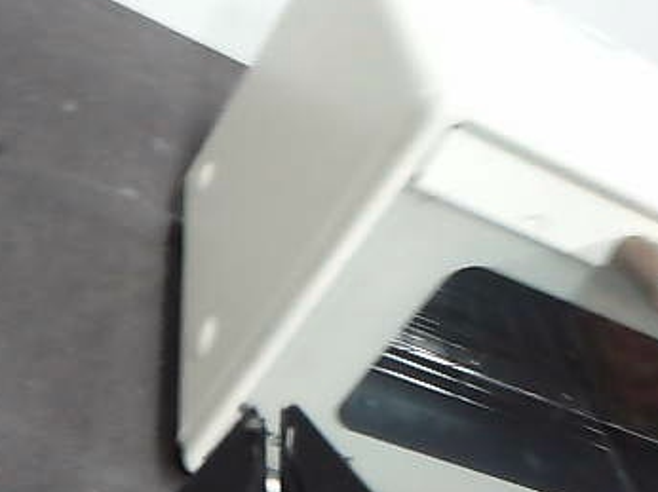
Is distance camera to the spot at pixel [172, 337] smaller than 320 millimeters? no
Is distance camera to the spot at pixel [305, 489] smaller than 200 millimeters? yes
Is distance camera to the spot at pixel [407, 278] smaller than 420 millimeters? yes
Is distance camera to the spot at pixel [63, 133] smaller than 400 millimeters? no
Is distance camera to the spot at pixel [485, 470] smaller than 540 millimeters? yes
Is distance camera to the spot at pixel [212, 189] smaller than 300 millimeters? no
